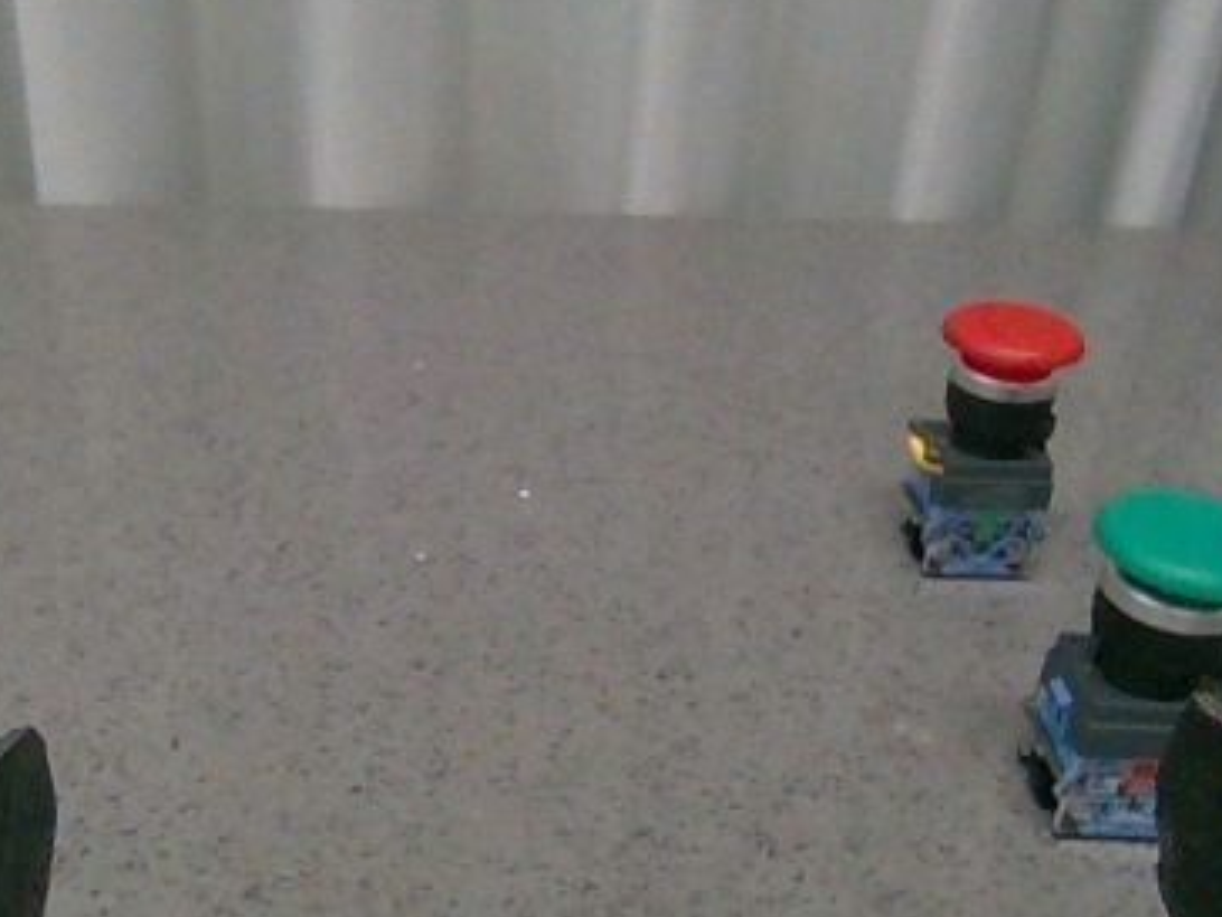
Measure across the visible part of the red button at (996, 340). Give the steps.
Actual size ≈ 3.5 cm
Edges: (948, 340), (1082, 340)
Size in the image = 1082 − 948 = 134 px
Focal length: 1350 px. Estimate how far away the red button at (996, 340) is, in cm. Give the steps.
Depth = focal length × actual size ÷ size in the image = 1350 × 3.5 ÷ 134 = 35.3 cm
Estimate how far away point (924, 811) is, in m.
0.31
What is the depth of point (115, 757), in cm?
32.6
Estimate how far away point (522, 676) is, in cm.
35.5
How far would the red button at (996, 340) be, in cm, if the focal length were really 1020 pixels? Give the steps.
Depth = focal length × actual size ÷ size in the image = 1020 × 3.5 ÷ 134 = 26.6 cm
